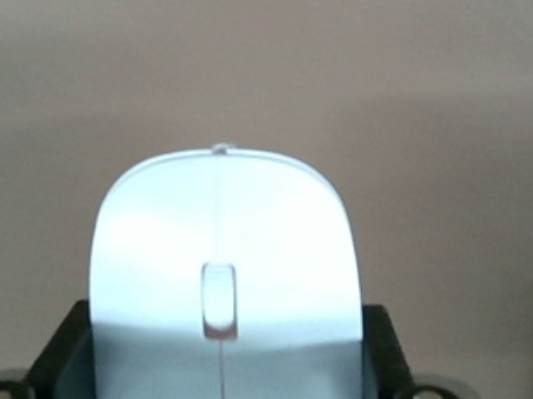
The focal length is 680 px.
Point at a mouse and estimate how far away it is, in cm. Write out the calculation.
Pixel: (225, 305)
Endpoints: (93, 331), (361, 328)
Span in the image = sqrt((361 - 93)^2 + (331 - 328)^2) = 268 px
Physical span: about 5.5 cm
Depth = focal length * physical span / span in the image = 680 * 5.5 / 268 = 14.0 cm
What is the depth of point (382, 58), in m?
0.272
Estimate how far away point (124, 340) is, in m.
0.138
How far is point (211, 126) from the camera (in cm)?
27.8
